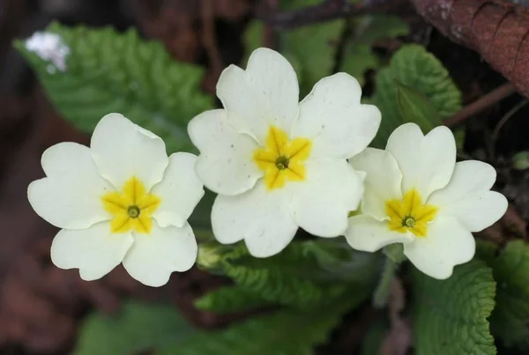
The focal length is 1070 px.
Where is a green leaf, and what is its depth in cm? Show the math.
Position in the image: (122, 83)
Edge pixels: (15, 46), (211, 107)
Span in the image = sqrt((211 - 15)^2 + (107 - 46)^2) = 205 px
Actual span ≈ 4.4 cm
Depth = focal length * actual span / span in the image = 1070 * 4.4 / 205 = 23.0 cm
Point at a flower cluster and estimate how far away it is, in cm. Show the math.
Position in the image: (264, 182)
Edge pixels: (28, 189), (494, 172)
Span in the image = sqrt((494 - 28)^2 + (189 - 172)^2) = 466 px
Actual span ≈ 7.3 cm
Depth = focal length * actual span / span in the image = 1070 * 7.3 / 466 = 16.8 cm
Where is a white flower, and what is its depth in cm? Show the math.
Position in the image: (281, 154)
Edge pixels: (258, 256), (292, 68)
Span in the image = sqrt((292 - 258)^2 + (256 - 68)^2) = 191 px
Actual span ≈ 3.0 cm
Depth = focal length * actual span / span in the image = 1070 * 3.0 / 191 = 16.8 cm
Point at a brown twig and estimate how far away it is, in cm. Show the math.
Position in the image: (480, 104)
Edge pixels: (445, 125), (513, 85)
Span in the image = sqrt((513 - 445)^2 + (125 - 85)^2) = 79 px
Actual span ≈ 1.4 cm
Depth = focal length * actual span / span in the image = 1070 * 1.4 / 79 = 19.0 cm
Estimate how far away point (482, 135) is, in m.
0.206
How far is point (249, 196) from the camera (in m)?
0.167
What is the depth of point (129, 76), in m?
0.231
